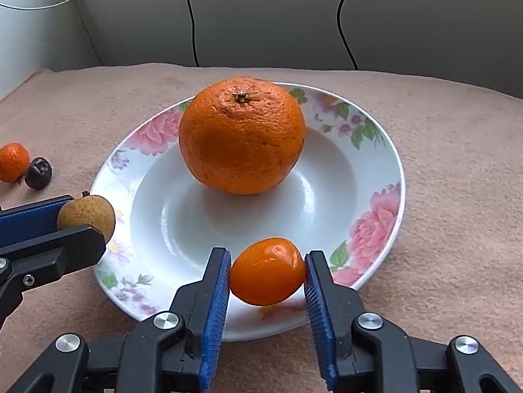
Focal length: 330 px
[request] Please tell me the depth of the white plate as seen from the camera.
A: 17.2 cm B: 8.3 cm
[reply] A
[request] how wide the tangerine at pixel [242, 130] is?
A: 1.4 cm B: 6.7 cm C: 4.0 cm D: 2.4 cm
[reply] B
